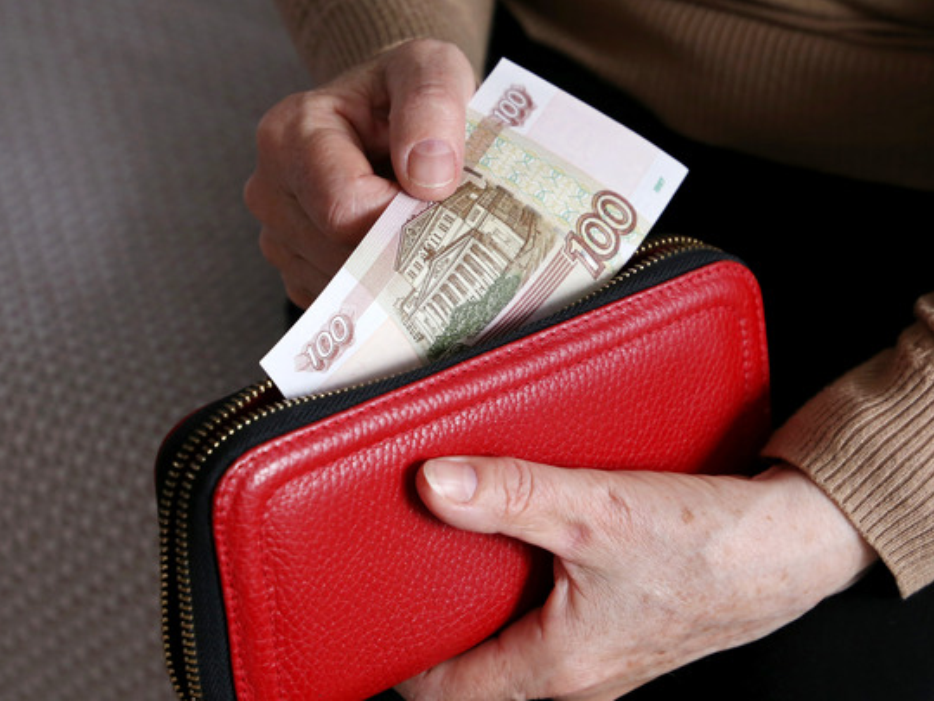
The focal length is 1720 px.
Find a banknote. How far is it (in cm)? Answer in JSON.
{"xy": [485, 239], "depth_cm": 54.0}
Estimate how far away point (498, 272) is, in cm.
53.5
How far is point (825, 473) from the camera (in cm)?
53.2
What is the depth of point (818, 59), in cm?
63.9
